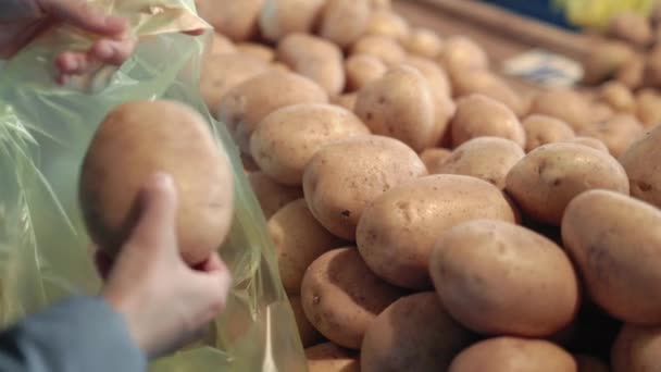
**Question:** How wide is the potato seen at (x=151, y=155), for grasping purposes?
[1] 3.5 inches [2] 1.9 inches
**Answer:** 1

